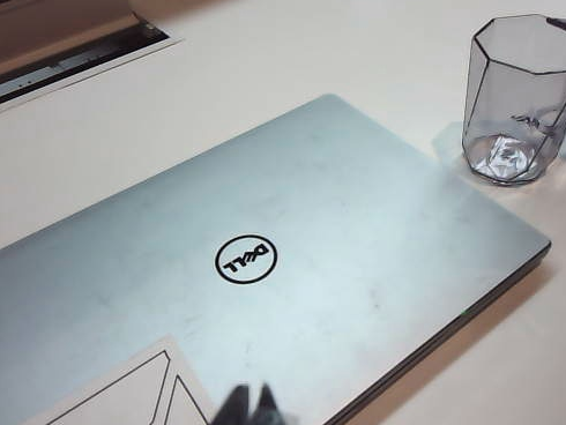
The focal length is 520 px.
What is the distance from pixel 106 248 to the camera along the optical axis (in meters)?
0.35

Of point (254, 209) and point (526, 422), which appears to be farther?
point (254, 209)

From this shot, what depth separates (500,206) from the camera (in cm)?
35.3

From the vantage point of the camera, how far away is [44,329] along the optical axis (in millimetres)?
316

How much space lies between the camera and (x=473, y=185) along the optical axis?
1.300 feet

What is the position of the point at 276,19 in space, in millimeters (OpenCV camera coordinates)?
(-7, -227, 611)

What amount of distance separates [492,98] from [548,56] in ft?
0.22

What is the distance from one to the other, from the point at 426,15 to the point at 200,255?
16.28 inches

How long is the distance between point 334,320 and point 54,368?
15.6 cm

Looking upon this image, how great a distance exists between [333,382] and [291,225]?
0.11 m

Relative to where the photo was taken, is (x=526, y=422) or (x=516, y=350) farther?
(x=516, y=350)

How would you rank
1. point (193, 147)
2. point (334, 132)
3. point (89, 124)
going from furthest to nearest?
1. point (89, 124)
2. point (193, 147)
3. point (334, 132)

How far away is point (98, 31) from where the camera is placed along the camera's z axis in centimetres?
62.2

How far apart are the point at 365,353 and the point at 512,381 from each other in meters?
0.08

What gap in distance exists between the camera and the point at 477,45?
1.123 ft

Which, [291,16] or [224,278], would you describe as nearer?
[224,278]

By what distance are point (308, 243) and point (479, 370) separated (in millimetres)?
126

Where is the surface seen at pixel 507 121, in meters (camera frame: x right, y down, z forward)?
(0.153, -0.062, 0.351)

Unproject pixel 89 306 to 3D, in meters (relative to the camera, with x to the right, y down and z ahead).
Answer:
(-0.116, 0.057, 0.324)

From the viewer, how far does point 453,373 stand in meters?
0.30

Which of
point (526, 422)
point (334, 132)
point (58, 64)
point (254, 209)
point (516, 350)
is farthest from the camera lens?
point (58, 64)

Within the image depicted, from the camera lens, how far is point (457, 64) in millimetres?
516

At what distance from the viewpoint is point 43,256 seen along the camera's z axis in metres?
0.35
